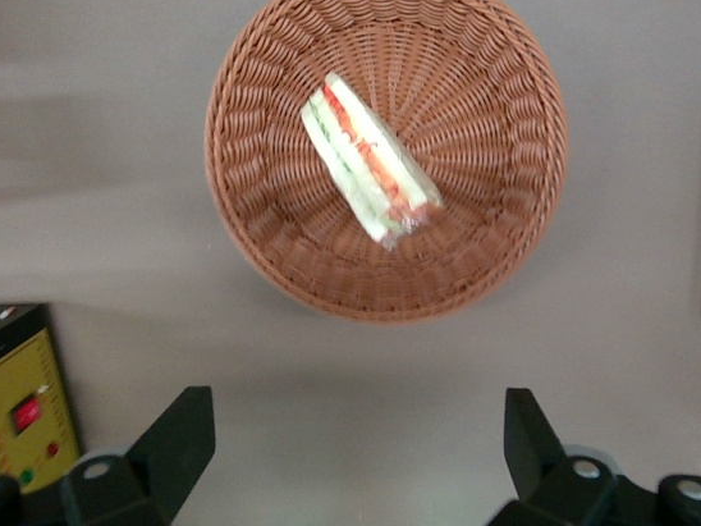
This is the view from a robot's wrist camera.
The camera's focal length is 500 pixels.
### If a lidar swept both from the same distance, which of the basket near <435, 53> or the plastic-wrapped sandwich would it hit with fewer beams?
The plastic-wrapped sandwich

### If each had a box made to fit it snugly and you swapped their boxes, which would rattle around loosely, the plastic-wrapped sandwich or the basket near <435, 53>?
The plastic-wrapped sandwich

